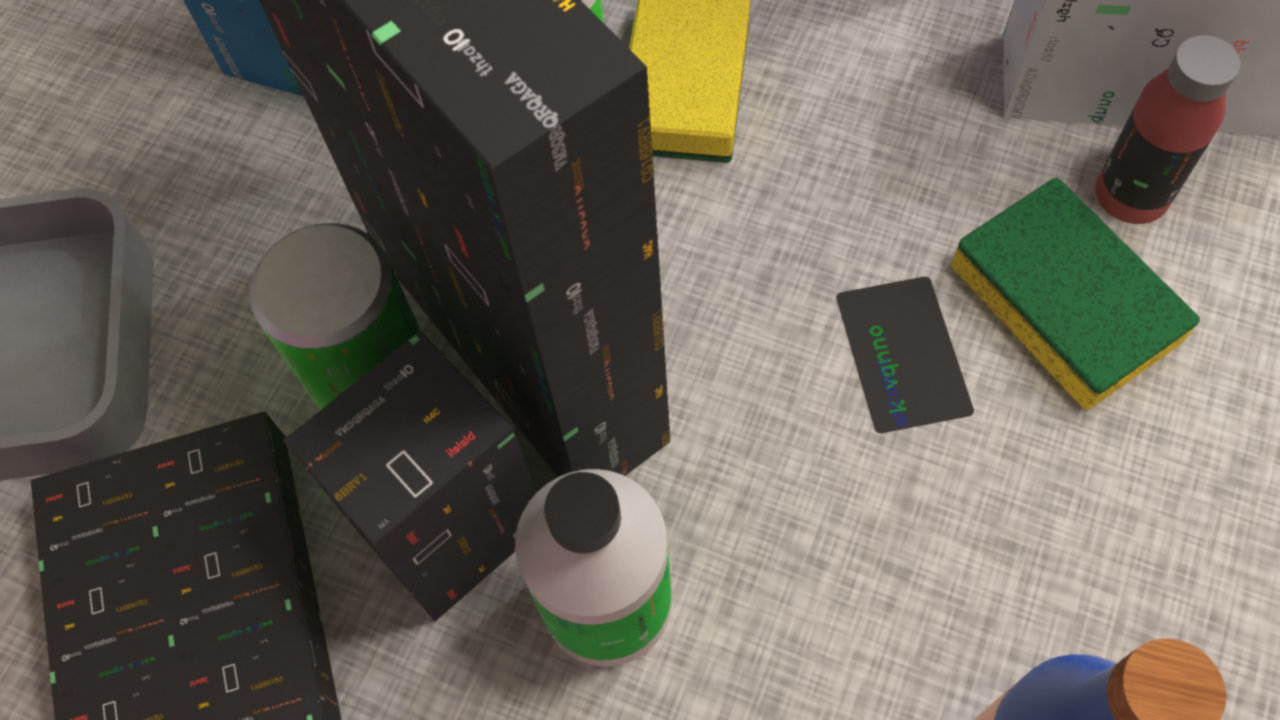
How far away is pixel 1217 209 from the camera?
71.1 centimetres

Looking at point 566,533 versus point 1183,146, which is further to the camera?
point 1183,146

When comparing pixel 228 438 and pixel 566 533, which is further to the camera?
pixel 228 438

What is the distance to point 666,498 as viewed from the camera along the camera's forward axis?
25.68 inches

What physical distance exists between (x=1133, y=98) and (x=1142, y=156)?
0.07m

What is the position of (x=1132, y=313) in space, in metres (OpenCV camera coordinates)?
(0.257, -0.024, 0.655)

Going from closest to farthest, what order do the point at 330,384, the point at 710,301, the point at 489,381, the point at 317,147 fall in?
the point at 330,384
the point at 489,381
the point at 710,301
the point at 317,147

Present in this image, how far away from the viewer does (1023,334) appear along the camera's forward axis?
26.47 inches

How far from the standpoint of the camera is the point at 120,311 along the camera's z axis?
0.67 meters

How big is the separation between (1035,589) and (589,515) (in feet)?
0.84

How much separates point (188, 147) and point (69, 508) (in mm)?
243

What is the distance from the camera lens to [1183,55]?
2.010 ft

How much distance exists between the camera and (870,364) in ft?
2.23

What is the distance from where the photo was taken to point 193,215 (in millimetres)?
740

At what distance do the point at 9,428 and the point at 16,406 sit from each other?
0.01m

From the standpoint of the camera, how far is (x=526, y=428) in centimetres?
64.5

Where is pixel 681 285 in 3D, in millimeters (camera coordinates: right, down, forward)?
(23, -42, 705)

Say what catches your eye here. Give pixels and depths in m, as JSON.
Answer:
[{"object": "box", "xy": [506, 199], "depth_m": 0.387}]
